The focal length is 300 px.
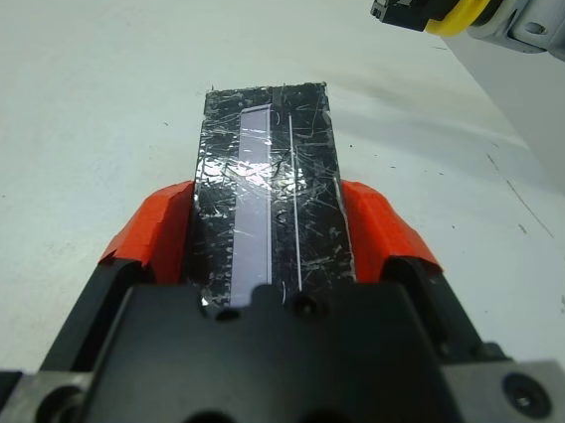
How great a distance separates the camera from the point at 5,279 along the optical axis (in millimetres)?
102

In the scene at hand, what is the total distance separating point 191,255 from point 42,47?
22.6 cm

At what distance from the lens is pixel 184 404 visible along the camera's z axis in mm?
41

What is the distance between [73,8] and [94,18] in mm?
29

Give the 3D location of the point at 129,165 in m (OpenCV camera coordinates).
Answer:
(-0.079, -0.024, 0.151)

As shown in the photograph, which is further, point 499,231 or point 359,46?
point 359,46

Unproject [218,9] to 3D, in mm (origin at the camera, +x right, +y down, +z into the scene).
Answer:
(-72, -226, 335)

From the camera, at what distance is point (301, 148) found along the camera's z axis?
12.8 centimetres

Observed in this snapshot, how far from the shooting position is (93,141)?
0.157m

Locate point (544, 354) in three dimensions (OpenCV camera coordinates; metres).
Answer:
(0.114, 0.063, 0.132)

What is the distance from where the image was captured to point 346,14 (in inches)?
16.59

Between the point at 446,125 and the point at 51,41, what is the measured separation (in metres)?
0.319

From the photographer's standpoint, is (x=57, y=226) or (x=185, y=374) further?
(x=57, y=226)

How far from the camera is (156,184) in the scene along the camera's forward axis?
0.480ft

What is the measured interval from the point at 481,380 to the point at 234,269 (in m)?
0.070

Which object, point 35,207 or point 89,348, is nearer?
point 89,348

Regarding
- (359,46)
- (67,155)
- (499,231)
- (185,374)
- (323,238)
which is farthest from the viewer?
(359,46)

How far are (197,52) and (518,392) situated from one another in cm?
28.7

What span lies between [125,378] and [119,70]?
23.0 cm

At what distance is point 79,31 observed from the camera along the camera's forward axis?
23.7 cm

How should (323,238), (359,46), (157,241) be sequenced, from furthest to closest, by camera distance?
(359,46)
(323,238)
(157,241)

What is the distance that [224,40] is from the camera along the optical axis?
0.282m

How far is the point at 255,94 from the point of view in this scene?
5.78 inches
